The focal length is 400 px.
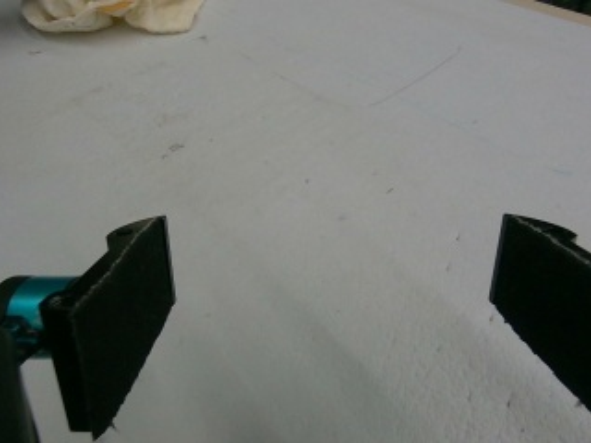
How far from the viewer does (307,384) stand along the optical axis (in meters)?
0.15

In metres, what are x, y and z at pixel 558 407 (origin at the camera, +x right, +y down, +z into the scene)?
(0.092, 0.065, 0.141)

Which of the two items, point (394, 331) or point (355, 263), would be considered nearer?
point (394, 331)

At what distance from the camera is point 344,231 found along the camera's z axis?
194 mm

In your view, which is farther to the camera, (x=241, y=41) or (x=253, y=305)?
(x=241, y=41)

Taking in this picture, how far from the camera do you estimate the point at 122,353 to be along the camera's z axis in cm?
7.5

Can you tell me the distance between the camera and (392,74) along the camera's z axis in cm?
29.2

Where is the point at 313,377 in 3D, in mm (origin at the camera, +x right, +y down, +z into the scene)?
(6, 57, 148)

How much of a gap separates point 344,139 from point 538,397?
0.525 feet

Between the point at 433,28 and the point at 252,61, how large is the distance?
16.1cm

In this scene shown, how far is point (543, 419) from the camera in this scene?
0.454 feet

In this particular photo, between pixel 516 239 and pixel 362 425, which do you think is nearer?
pixel 516 239

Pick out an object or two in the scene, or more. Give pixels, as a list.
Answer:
- cloth (111, 15)

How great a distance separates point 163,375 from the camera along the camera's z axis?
148 millimetres

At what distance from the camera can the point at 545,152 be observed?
0.23m

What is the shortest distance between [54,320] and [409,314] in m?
0.14

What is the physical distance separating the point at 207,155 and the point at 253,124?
0.04 metres

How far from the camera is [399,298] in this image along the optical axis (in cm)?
17.0
